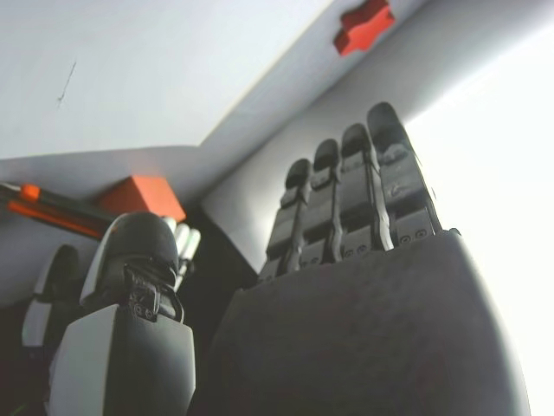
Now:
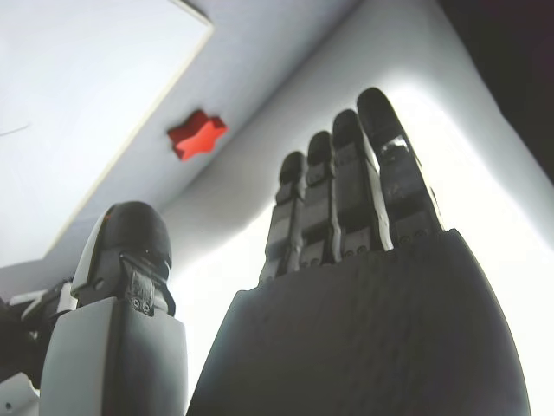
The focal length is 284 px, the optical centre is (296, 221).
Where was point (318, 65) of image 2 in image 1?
out of view
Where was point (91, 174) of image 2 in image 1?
[272, 52]
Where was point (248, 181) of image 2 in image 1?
[387, 94]
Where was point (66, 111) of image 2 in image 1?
out of view
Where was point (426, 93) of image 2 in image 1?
out of view
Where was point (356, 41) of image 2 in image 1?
out of view
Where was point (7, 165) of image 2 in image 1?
[232, 13]
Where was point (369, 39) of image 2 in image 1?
out of view
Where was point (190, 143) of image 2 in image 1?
[358, 33]
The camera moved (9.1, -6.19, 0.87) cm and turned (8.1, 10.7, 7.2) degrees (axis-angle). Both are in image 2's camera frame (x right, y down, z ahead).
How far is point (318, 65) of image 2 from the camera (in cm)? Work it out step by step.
Same point in image 1: out of view, so can't triangulate
Depth ≈ 31.9 cm
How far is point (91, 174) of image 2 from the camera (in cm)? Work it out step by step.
Same point in image 1: (272, 52)
Lens distortion: small
With the camera's turn undone = (272, 52) rotated by (-8.1, -10.7, -7.2) degrees = (203, 104)
Shift in x = 203 - 91 = 112 px
Pixels from centre = 203 - 296 = -93 px
Depth = (focal length * move right - pixels from centre * move ahead) / shift = (284 * 9.1 - (-93) * 0.87) / 112 = (2584.4 - (-80.91)) / 112 = 2665.31 / 112 = 23.8 cm
